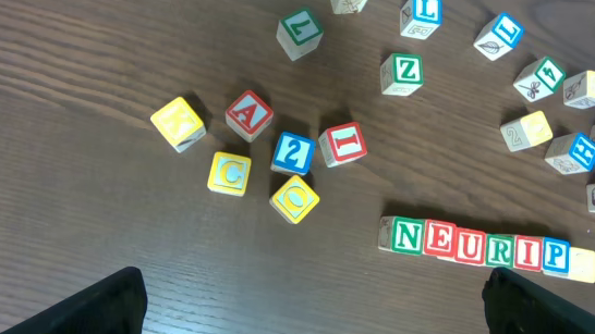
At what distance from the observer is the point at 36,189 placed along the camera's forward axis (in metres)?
0.29

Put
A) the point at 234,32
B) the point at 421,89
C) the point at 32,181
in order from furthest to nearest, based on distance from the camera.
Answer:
the point at 421,89 > the point at 234,32 > the point at 32,181

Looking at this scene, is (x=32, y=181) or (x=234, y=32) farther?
(x=234, y=32)

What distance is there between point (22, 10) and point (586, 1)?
0.60 m

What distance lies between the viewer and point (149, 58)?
318 millimetres

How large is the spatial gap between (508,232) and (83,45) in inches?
17.19

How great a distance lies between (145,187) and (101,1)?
0.17 metres

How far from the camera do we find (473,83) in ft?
1.21

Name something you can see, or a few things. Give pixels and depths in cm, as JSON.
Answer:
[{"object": "blue cube", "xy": [292, 153], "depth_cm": 29.5}]

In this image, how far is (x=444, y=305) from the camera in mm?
328

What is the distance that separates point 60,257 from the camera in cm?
28.3

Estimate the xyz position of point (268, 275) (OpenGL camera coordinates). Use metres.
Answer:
(-0.024, -0.094, -0.306)

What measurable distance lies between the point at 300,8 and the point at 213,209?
213 mm

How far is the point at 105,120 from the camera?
30.4 cm

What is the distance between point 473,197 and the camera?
13.75 inches

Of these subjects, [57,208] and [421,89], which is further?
[421,89]

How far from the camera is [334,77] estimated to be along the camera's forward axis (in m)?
0.34

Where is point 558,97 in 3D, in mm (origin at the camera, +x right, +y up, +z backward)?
(297, 79, -386)
